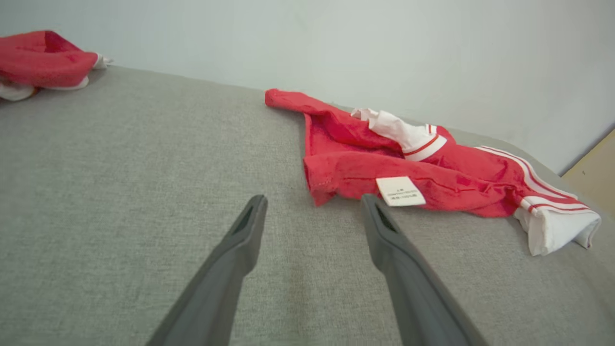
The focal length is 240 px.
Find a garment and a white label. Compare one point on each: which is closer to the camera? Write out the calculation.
Garment: at (462, 176), depth ≈ 23.6 cm
White label: at (400, 192), depth ≈ 16.5 cm
Compare the depths: 16.5 < 23.6
Closer: white label
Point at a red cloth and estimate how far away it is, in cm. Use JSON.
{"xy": [43, 63], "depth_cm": 21.3}
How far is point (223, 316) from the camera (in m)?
0.06
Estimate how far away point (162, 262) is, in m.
0.14
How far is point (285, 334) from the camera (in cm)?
12.6
